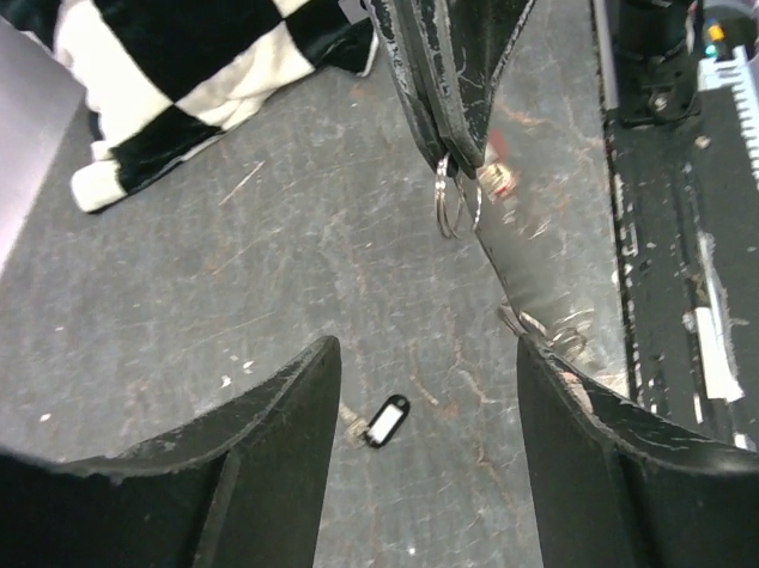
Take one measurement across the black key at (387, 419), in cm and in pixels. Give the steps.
Actual size: about 4.8 cm
Opposite edges: (368, 445), (405, 397)
Size in pixels = sqrt((405 - 368)^2 + (445 - 397)^2) = 61 px
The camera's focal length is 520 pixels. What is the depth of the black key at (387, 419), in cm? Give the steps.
Depth = focal length * actual size / size in pixels = 520 * 4.8 / 61 = 40.9 cm
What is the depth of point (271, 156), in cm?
58.6
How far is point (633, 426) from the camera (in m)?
0.085
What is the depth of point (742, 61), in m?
0.482
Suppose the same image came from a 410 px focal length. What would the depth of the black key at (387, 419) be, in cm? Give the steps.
Depth = focal length * actual size / size in pixels = 410 * 4.8 / 61 = 32.3 cm
